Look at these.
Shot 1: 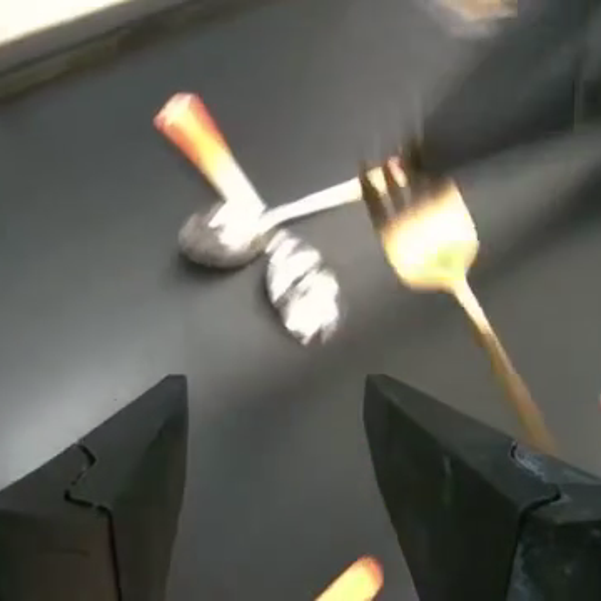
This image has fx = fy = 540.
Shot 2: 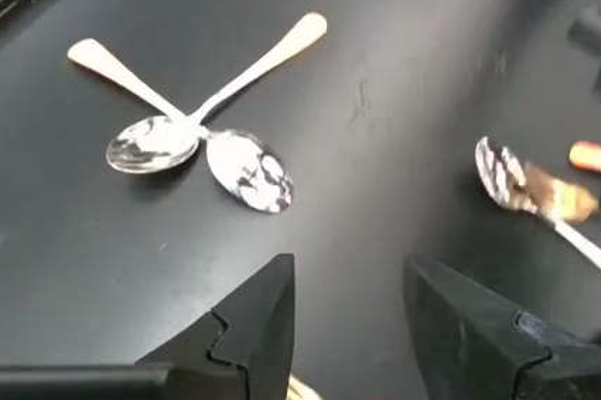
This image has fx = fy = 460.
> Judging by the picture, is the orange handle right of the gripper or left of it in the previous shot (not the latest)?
Left
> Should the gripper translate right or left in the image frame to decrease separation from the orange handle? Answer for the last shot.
Right
